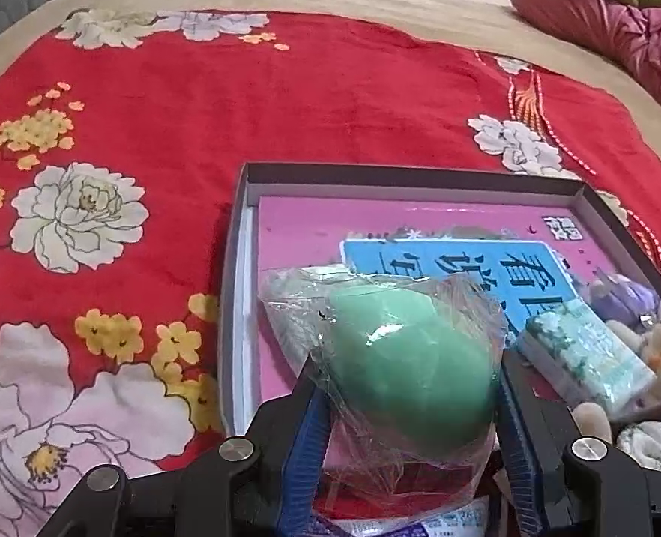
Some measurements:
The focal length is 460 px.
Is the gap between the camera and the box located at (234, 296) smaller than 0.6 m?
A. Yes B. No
A. Yes

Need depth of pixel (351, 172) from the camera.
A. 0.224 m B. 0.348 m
B. 0.348 m

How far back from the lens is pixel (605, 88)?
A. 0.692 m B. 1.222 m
A. 0.692 m

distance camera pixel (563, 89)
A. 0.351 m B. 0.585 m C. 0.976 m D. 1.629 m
B. 0.585 m

